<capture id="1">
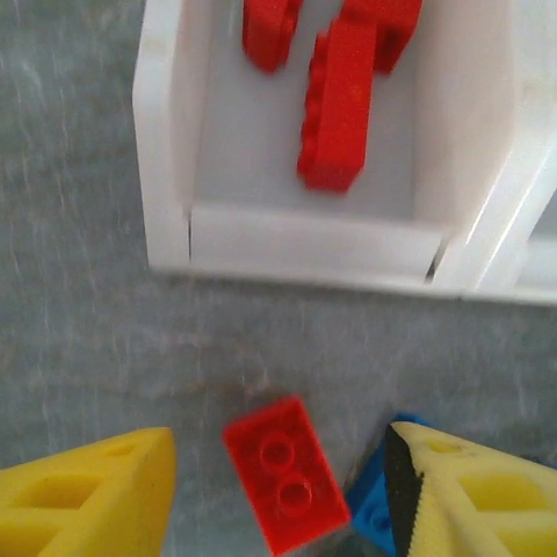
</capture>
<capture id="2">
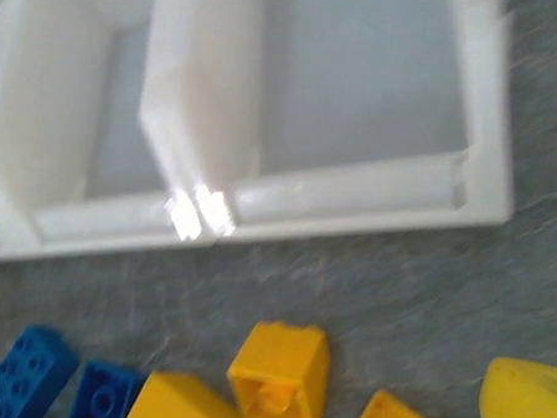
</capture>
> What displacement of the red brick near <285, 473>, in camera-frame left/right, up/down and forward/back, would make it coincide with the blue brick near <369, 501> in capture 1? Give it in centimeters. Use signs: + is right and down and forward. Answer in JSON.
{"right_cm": 3.2, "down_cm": 1.1, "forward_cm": 0.2}
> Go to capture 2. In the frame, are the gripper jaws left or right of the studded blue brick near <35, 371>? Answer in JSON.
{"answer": "right"}
